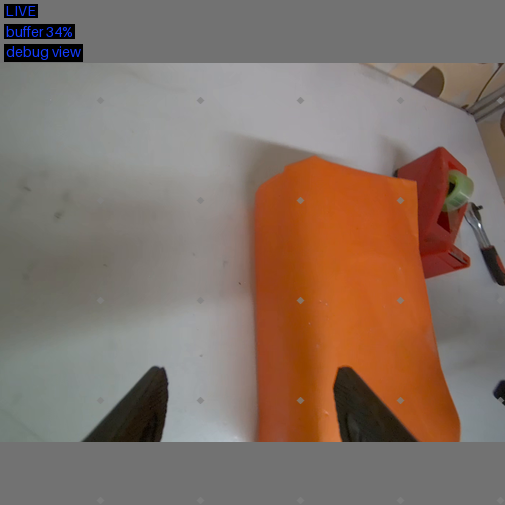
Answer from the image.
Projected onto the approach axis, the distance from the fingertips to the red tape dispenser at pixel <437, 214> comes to 209 mm.
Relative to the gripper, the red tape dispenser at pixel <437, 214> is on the right.
